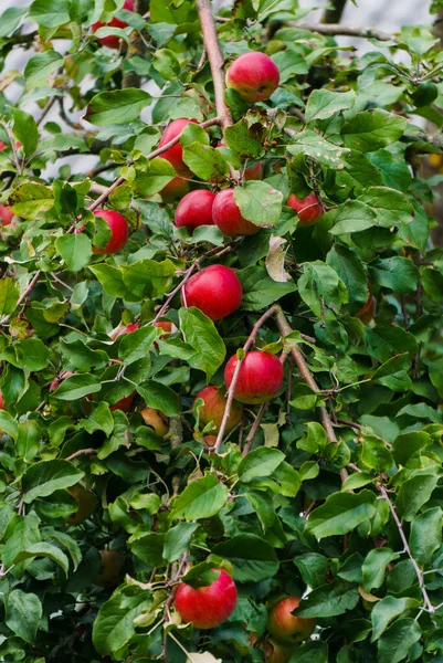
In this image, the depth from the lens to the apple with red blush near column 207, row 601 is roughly 5.3 ft.
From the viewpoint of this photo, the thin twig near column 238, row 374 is 6.0 ft away.
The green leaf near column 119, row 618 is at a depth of 5.5 ft.
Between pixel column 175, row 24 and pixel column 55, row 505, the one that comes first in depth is pixel column 55, row 505.
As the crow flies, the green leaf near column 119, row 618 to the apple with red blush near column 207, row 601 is 0.4 ft.
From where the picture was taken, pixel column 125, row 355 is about 6.1 ft away.
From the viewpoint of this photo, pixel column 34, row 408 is 6.4 ft away.
